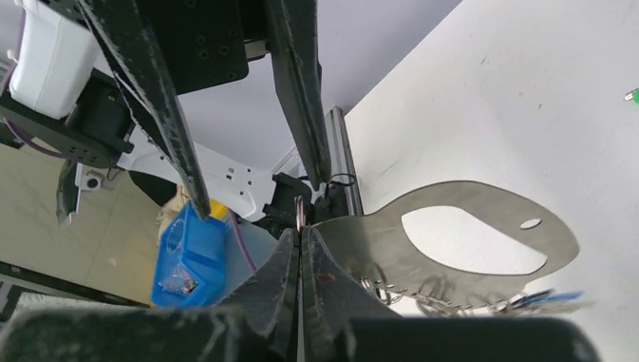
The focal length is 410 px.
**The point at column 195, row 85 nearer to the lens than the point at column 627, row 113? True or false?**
true

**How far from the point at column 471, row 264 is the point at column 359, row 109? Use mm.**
406mm

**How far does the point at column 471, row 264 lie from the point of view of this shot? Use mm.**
441mm

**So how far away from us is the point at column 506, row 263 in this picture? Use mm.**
411mm

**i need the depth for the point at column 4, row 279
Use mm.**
2229mm

